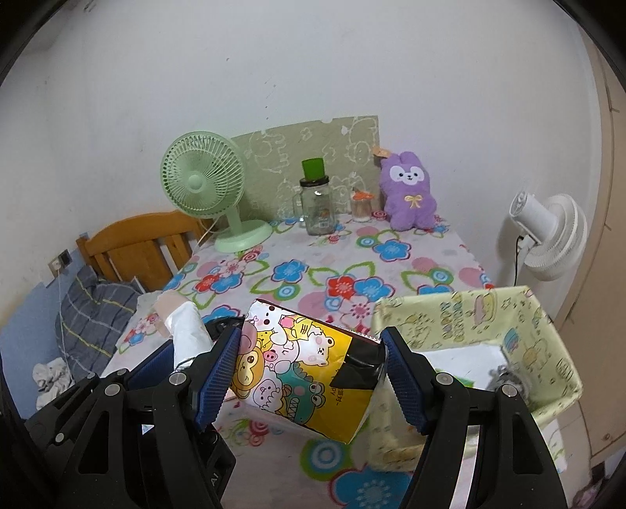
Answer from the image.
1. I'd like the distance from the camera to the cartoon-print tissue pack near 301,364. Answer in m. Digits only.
0.098
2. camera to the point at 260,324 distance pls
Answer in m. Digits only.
0.115
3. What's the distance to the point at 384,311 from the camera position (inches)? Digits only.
8.7
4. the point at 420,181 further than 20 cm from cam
Yes
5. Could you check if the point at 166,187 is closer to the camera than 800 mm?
Yes
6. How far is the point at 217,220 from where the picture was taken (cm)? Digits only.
75.9
